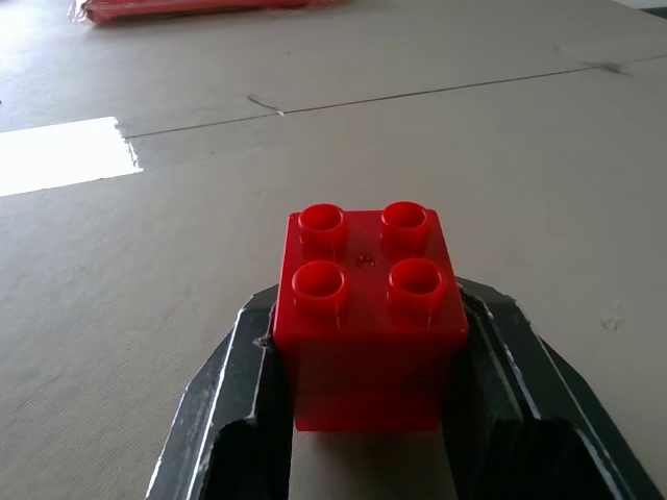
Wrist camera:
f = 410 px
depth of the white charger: white charger not found
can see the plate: no
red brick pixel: column 367, row 313
